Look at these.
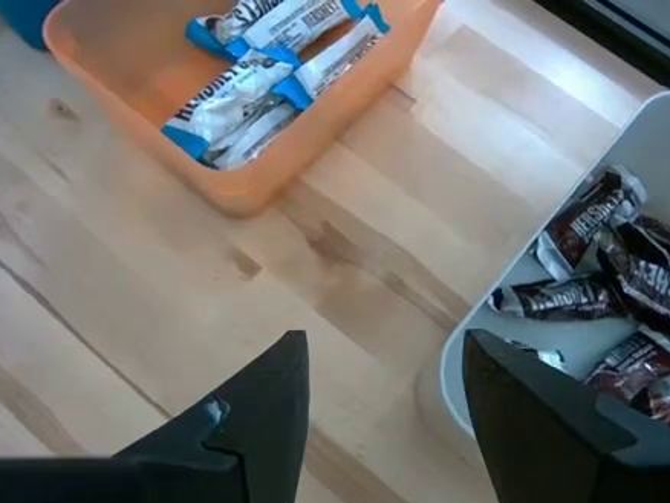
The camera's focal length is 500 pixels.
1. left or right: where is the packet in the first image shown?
right
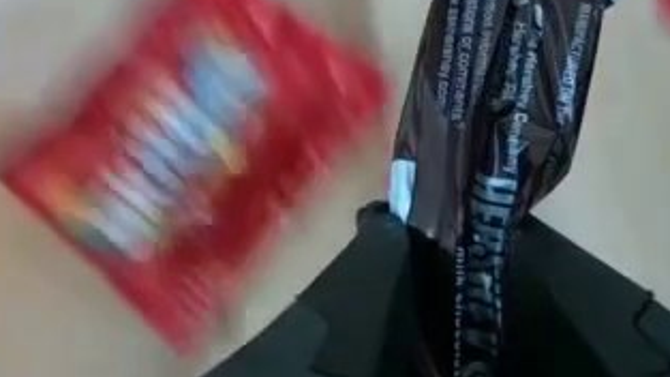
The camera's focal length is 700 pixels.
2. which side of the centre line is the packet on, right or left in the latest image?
left
